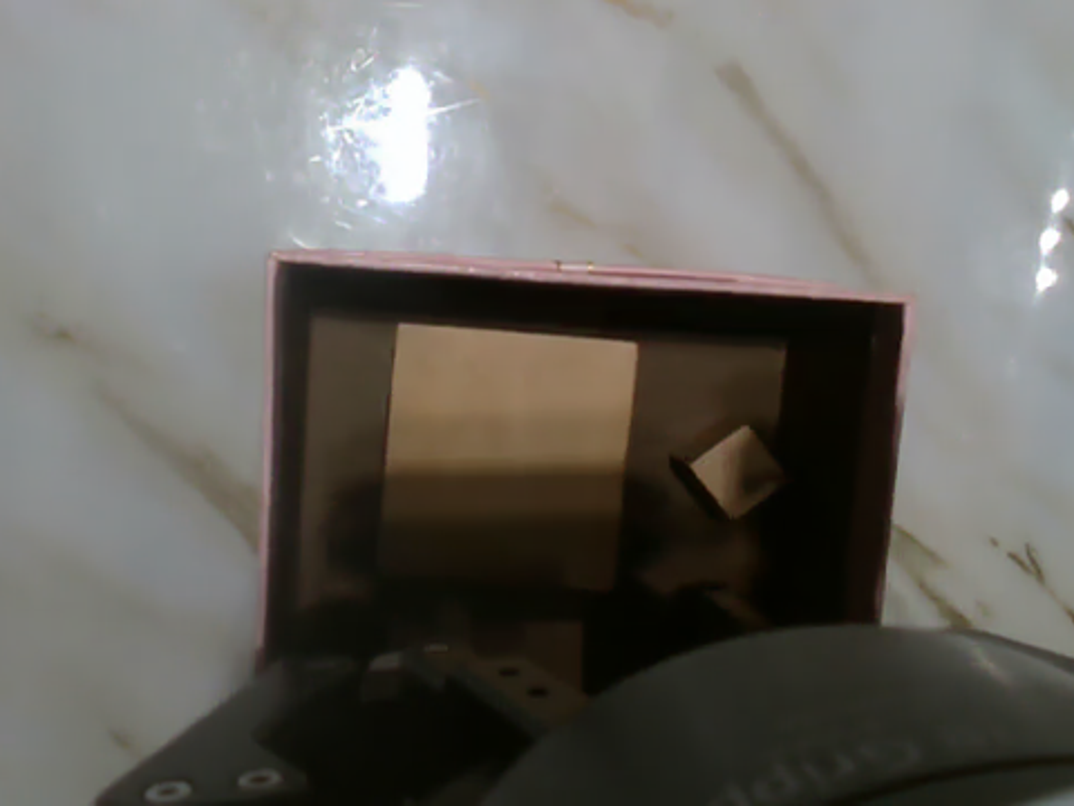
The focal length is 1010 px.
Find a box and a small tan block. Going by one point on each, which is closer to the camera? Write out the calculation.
Box: at (495, 388), depth ~ 23.8 cm
Small tan block: at (730, 473), depth ~ 29.9 cm
Comparison: 23.8 < 29.9
Closer to the camera: box
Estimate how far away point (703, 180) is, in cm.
30.1
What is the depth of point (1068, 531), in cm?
31.8
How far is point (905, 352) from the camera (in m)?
0.230
